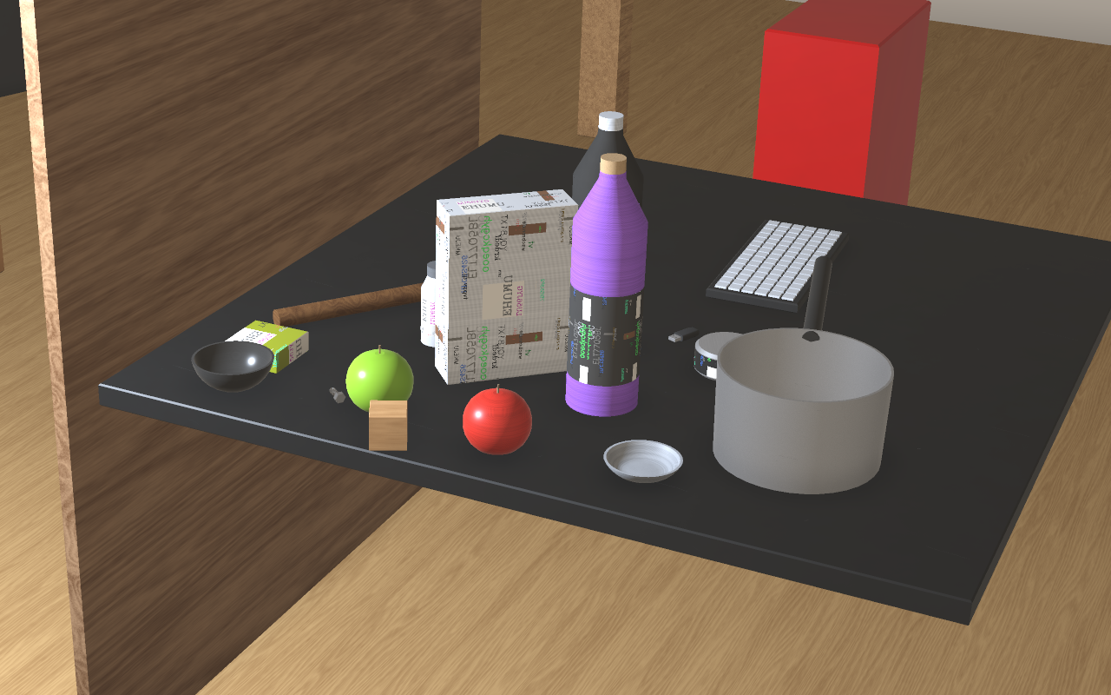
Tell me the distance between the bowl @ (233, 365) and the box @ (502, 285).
0.35 m
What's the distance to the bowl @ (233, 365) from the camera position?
2.34 m
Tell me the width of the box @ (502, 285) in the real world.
0.16 m
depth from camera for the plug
2.47 m
